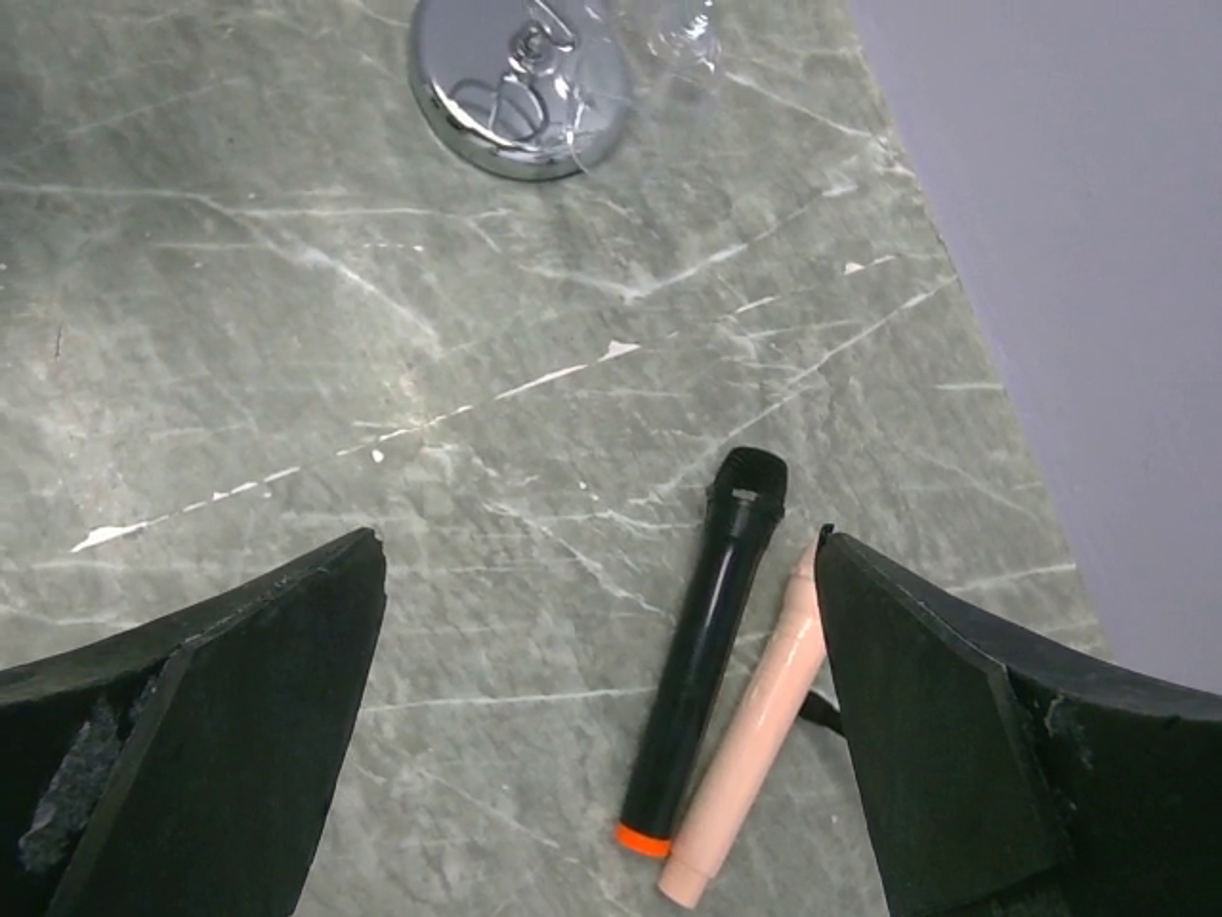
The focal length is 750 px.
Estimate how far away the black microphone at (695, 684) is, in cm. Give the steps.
True size ≈ 23.9 cm
Edges: (649, 854), (760, 451)
Size in pixels = √((760 − 649)² + (854 − 451)²) = 418 px
Distance from the camera = focal length × true size ÷ size in pixels = 750 × 23.9 ÷ 418 = 42.9 cm
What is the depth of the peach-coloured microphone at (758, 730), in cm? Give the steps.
True size ≈ 3.0 cm
Edges: (733, 720), (781, 740)
Size in pixels = √((781 − 733)² + (740 − 720)²) = 52 px
Distance from the camera = focal length × true size ÷ size in pixels = 750 × 3.0 ÷ 52 = 43.3 cm
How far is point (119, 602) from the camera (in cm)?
38.0
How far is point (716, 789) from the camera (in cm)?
43.7
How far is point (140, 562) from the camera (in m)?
0.385
